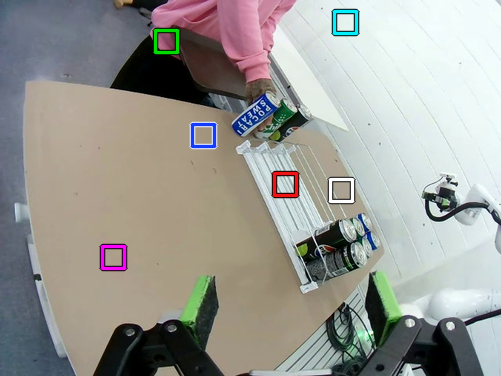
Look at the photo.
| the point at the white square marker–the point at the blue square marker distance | 25.0 inches |
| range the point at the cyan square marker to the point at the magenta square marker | 97.9 inches |
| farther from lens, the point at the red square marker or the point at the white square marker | The point at the white square marker |
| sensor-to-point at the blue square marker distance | 24.5 inches |
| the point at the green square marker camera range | 28.5 inches |
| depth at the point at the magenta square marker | 14.1 inches |
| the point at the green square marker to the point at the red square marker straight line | 21.8 inches |
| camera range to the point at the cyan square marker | 78.4 inches |
